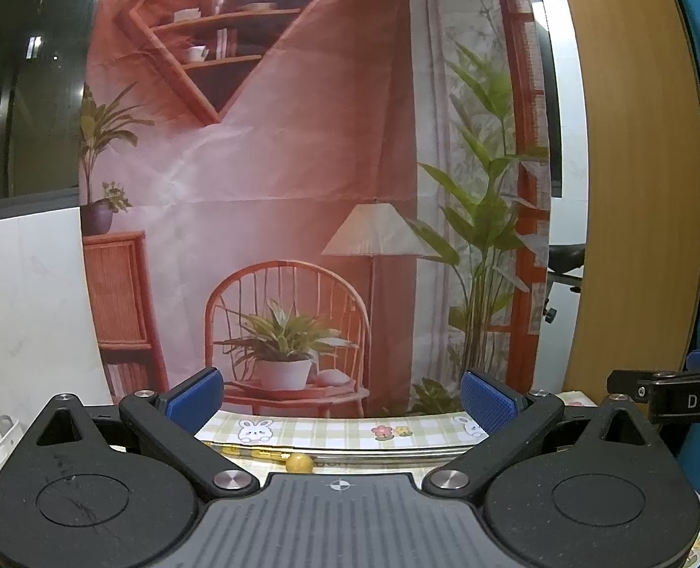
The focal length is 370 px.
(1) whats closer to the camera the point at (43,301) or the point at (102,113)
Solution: the point at (102,113)
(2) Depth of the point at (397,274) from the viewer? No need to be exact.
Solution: 87 cm
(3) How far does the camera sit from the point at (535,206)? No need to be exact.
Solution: 86 cm
